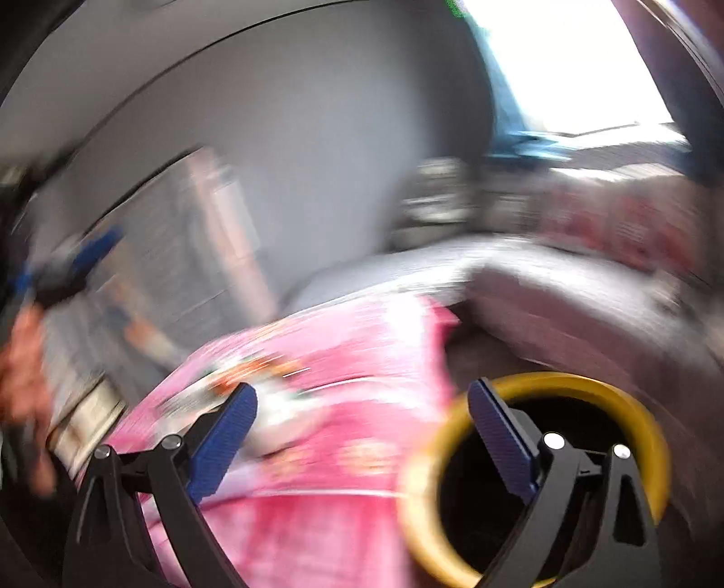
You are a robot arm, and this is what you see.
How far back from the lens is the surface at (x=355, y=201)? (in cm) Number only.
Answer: 204.6
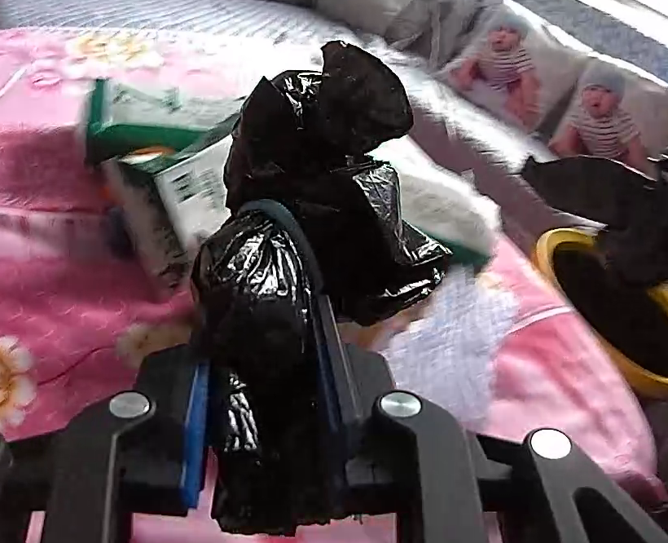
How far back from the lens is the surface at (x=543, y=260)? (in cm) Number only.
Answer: 52.7
